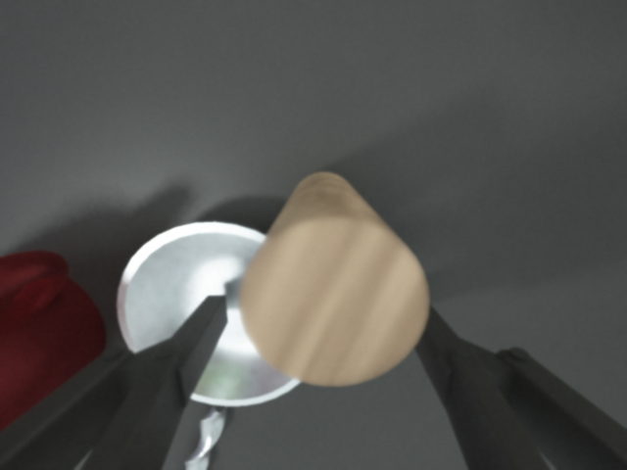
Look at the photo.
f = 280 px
- How far back from the lens is the bowl at 180,288? Measure in mm.
- The bowl at 180,288 lies at roughly 121 mm from the camera.
- How far back from the lens is the spot at 202,174? Measure in mm.
- The spot at 202,174 lies at roughly 112 mm from the camera.
- How far back from the lens is the cylinder at 332,289? Measure in mm.
- The cylinder at 332,289 lies at roughly 37 mm from the camera.
- How far back from the lens is the spot at 166,213? Measure in mm.
- The spot at 166,213 lies at roughly 117 mm from the camera.
- How far back from the lens is the spot at 7,247? Measure in mm.
- The spot at 7,247 lies at roughly 122 mm from the camera.
